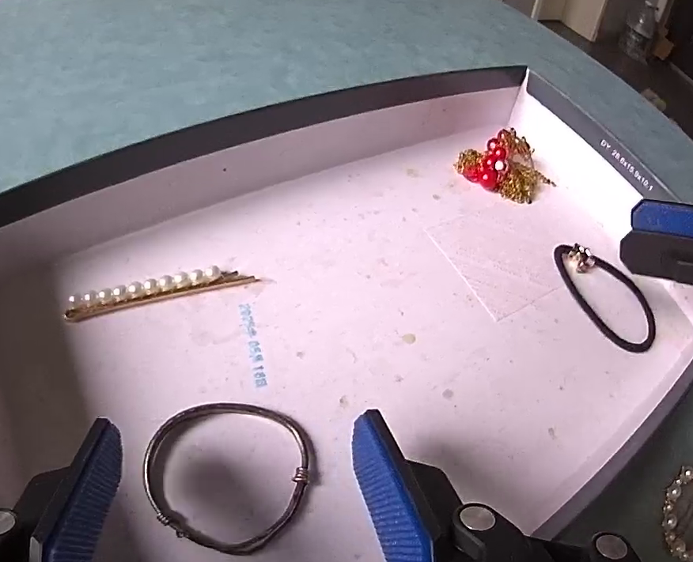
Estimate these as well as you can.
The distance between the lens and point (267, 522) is 124 millimetres.
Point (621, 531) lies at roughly 140 millimetres from the camera.
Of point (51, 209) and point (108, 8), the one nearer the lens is point (51, 209).
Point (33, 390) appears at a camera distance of 131 millimetres.
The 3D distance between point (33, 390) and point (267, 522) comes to 87 millimetres.
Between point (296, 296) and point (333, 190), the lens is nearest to point (296, 296).
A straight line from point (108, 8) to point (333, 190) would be 282 millimetres long.
